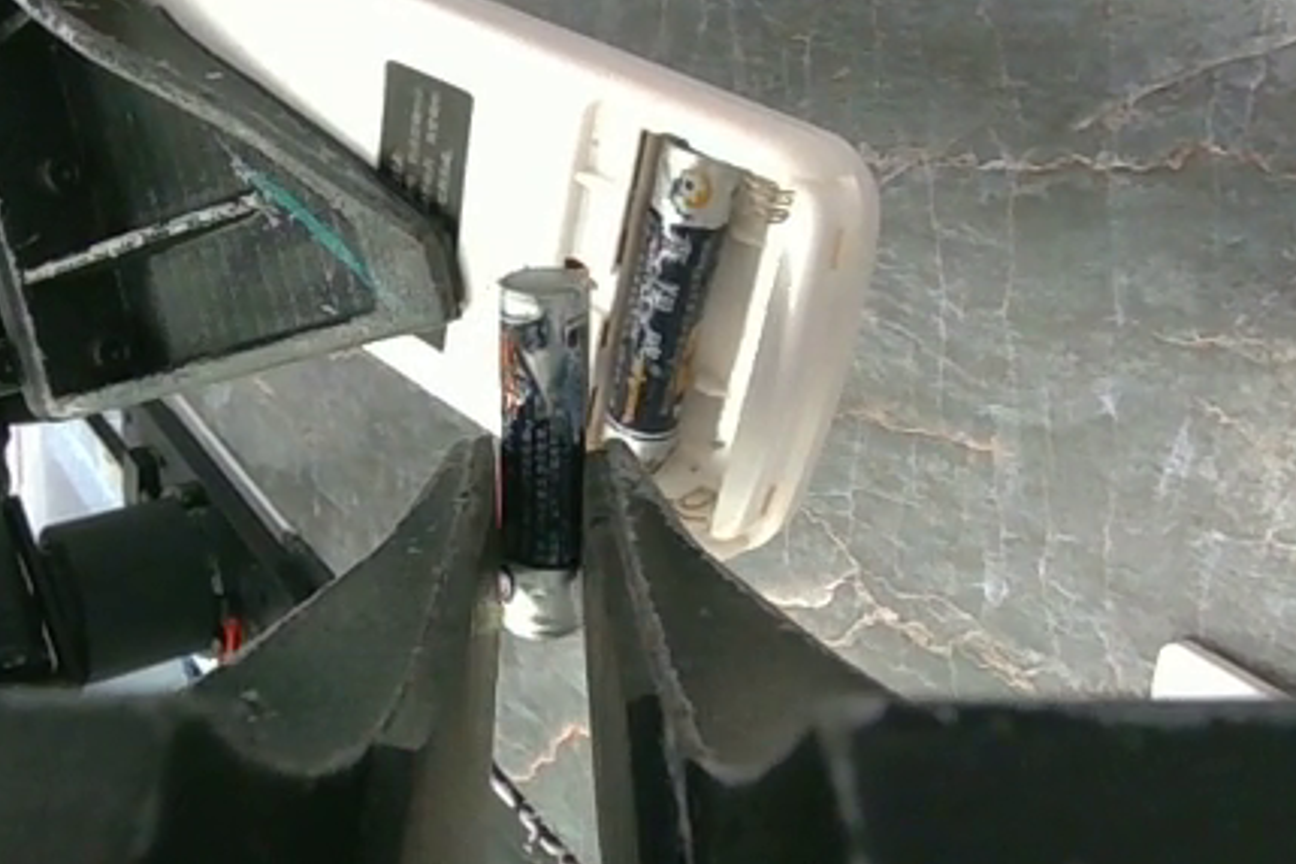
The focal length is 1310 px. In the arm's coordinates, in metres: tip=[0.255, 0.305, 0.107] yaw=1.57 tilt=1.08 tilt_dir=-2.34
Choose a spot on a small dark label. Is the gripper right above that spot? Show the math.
Small dark label: pixel (424, 146)
Spot straight below the gripper: (1048, 337)
Gap right in the picture: about -0.033 m
Gap up in the picture: about 0.033 m
Picture right, in the arm's axes = (cos(yaw), sin(yaw)) = (cos(1.57), sin(1.57)) = (0.001, 1.000)
Picture up, in the arm's axes = (-sin(yaw), cos(yaw)) = (-1.000, 0.001)
Move = gap right * picture right + gap up * picture up = -0.033 * (0.001, 1.000) + 0.033 * (-1.000, 0.001) = (-0.033, -0.033) m
New position = tip + move = (0.255, 0.305) + (-0.033, -0.033) = (0.222, 0.272) m
Length of the move = sqrt((-0.033)^2 + (-0.033)^2) = 0.047 m
Lined up (within 0.02 m)? 0.047 >= 0.02, so no
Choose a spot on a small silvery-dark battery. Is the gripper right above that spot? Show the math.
Small silvery-dark battery: pixel (539, 294)
Spot straight below the gripper: (1048, 337)
Gap right in the picture: about 0.008 m (measured in the arm's xy plane; from this camera angle, the point appears left of the landing spot)
Gap up in the picture: about 0.022 m
Picture right, in the arm's axes = (cos(yaw), sin(yaw)) = (cos(1.57), sin(1.57)) = (0.001, 1.000)
Picture up, in the arm's axes = (-sin(yaw), cos(yaw)) = (-1.000, 0.001)
Move = gap right * picture right + gap up * picture up = 0.008 * (0.001, 1.000) + 0.022 * (-1.000, 0.001) = (-0.022, 0.008) m
New position = tip + move = (0.255, 0.305) + (-0.022, 0.008) = (0.233, 0.313) m
Length of the move = sqrt((-0.022)^2 + 0.008^2) = 0.023 m
Lined up (within 0.02 m)? 0.023 >= 0.02, so no
